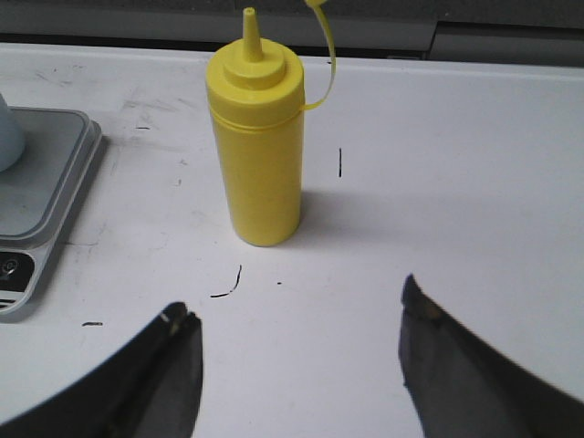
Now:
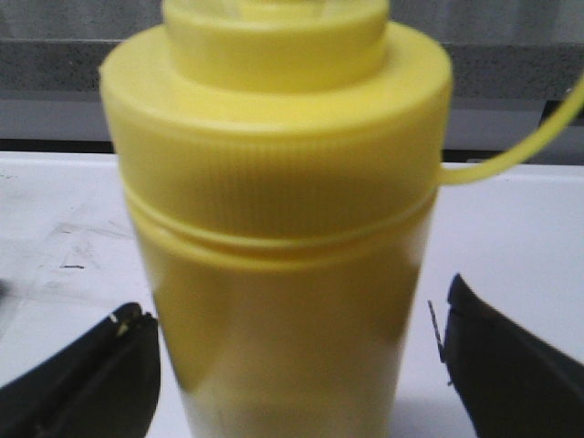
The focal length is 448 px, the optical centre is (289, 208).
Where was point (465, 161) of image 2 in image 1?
[386, 57]
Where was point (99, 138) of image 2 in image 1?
[136, 36]
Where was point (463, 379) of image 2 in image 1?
on the gripper
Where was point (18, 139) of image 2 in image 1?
[78, 35]
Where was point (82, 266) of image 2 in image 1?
[148, 128]
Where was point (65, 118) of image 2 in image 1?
[112, 22]
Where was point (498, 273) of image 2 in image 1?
[381, 133]
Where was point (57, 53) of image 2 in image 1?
out of view
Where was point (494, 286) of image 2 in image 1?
[376, 140]
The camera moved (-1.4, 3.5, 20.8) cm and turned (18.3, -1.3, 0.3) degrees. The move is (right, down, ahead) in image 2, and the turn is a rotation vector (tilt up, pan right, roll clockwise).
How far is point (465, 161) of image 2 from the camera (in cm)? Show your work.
In image 1: (386, 57)
Lens distortion: small
Without the rotation = (386, 57) rotated by (-18.3, 1.3, -0.3) degrees = (391, 205)
Shift in x = 391 − 465 = -74 px
Pixels from centre = 391 − 289 = 102 px
Depth = (focal length × move right − pixels from centre × move ahead) ÷ shift = (448 × (-1.4) − 102 × 20.8) ÷ (-74) = (-627.2 − 2121.6) ÷ (-74) = -2748.8 ÷ (-74) = 37.1 cm
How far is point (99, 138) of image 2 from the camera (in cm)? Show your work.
In image 1: (136, 36)
Lens distortion: small
Without the rotation = (136, 36) rotated by (-18.3, 1.3, -0.3) degrees = (156, 188)
Shift in x = 156 − 99 = 57 px
Pixels from centre = 156 − 289 = -133 px
Depth = (focal length × move right − pixels from centre × move ahead) ÷ shift = (448 × (-1.4) − (-133) × 20.8) ÷ 57 = (-627.2 − (-2766.4)) ÷ 57 = 2139.2 ÷ 57 = 37.5 cm
